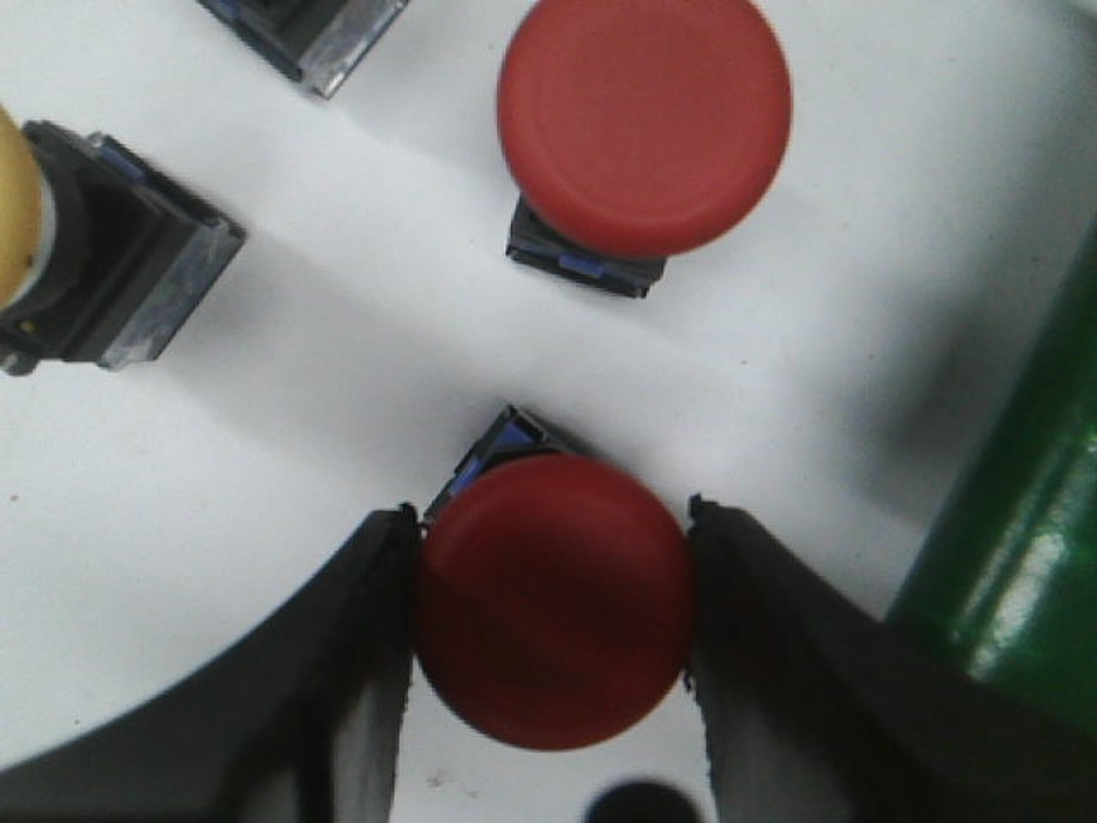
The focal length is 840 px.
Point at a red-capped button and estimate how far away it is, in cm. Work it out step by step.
Location: (645, 110)
Edges: (499, 128), (789, 128)
Apparent span = 789 - 499 = 290 px
Physical span ≈ 3.7 cm
Distance = focal length · physical span / apparent span = 840 · 3.7 / 290 = 10.7 cm
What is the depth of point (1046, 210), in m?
0.185
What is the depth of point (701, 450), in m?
0.184
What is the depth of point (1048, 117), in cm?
18.5
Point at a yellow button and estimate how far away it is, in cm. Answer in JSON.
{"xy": [21, 196], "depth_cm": 10.6}
